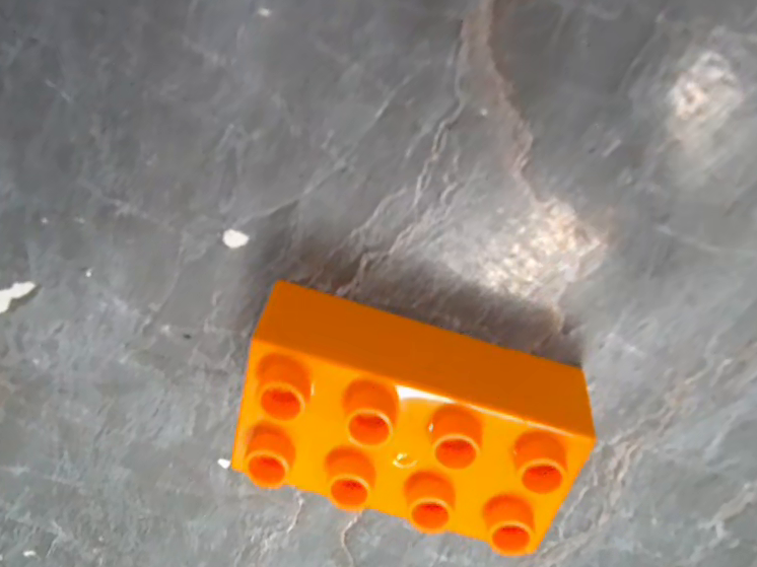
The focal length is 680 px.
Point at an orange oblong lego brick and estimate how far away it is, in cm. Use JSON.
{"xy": [434, 427], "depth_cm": 12.4}
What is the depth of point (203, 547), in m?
0.180
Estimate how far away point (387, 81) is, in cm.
11.3
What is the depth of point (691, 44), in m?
0.105
